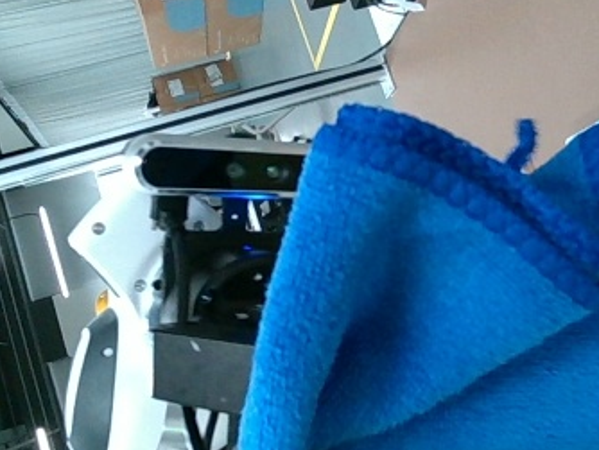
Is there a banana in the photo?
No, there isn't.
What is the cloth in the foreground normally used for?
It is normally used for wiping or drying things.
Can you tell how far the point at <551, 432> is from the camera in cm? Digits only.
15.0
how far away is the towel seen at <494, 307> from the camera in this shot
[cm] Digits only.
13.6
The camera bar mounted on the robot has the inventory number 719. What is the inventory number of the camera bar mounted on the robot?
The camera bar's inventory number is 719.
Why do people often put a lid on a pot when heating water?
A lid keeps the heat in, so the water boils faster.
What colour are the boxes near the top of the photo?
Brown.
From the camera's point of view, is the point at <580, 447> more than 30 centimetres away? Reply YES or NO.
NO
